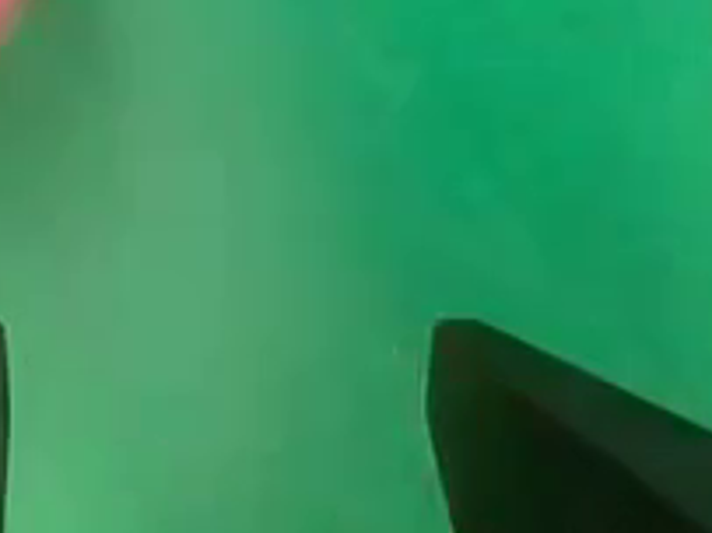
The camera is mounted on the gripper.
- Does the gap between the lens and the spot at pixel [226, 447] exceed 70 centimeters?
[1] No [2] Yes
- [1] No
- Give me the range from the camera to the spot at pixel [261, 149].
[1] 31.7 centimeters [2] 17.1 centimeters [3] 59.0 centimeters [4] 109.5 centimeters
- [1] 31.7 centimeters
- What depth does the camera see the spot at pixel [703, 310] at?
[1] 8.9 centimeters [2] 31.5 centimeters [3] 4.7 centimeters [4] 16.7 centimeters
- [2] 31.5 centimeters
- Judge whether the spot at pixel [131, 215] lies more than 16 centimeters away from the camera.
[1] No [2] Yes
- [2] Yes
- Range to the spot at pixel [612, 89]?
[1] 8.4 centimeters [2] 16.7 centimeters [3] 33.1 centimeters [4] 4.3 centimeters
- [3] 33.1 centimeters
